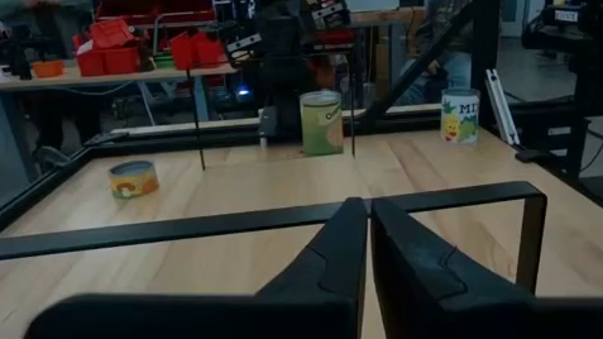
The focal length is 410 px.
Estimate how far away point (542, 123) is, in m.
0.809
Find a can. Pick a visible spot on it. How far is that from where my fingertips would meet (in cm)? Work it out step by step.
Where the fingertips would meet: at (375, 221), depth: about 11.0 cm
Can: at (322, 114), depth: about 65.1 cm
Ahead = object depth - fingertip depth = 65.1 - 11.0 = 54.1 cm
Right of the fingertips: about -3.3 cm
Down from the fingertips: about -7.4 cm
Straight-line distance = sqrt(ahead^2 + right^2 + down^2) = sqrt(54.1^2 + (-3.3)^2 + (-7.4)^2) = 54.7 cm
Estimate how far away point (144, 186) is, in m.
0.585
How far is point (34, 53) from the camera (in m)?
2.475
